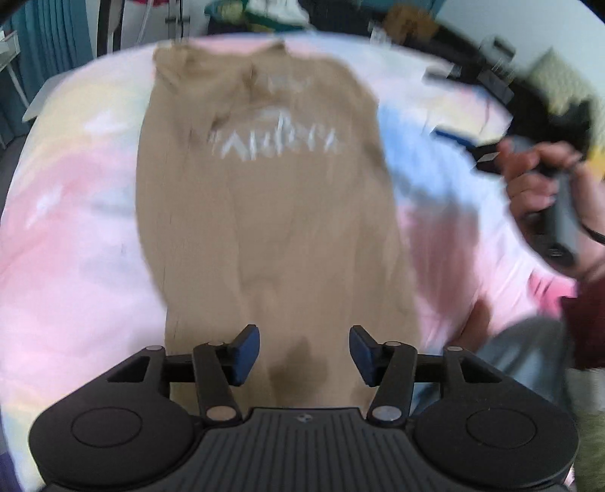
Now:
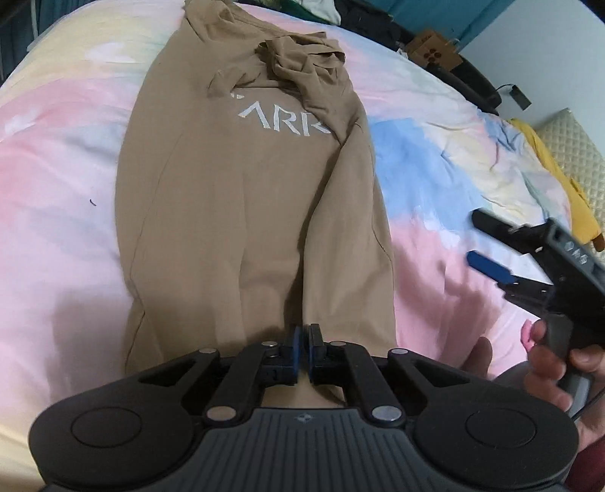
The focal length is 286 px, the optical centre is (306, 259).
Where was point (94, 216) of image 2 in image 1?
[127, 254]
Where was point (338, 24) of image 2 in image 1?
[308, 21]
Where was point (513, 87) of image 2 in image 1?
[495, 36]
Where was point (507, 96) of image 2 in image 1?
[492, 47]
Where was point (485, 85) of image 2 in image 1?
[468, 44]
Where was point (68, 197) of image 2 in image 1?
[106, 244]
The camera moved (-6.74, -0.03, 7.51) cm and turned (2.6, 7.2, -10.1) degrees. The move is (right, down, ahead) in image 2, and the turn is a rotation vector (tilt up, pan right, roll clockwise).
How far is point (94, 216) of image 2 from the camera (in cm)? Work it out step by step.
In image 1: (127, 254)
Lens distortion: too large to triangulate
Depth by eye ≈ 15.3 cm
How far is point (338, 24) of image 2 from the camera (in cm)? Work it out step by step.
In image 1: (308, 21)
Lens distortion: too large to triangulate
Depth by eye ≈ 98.0 cm
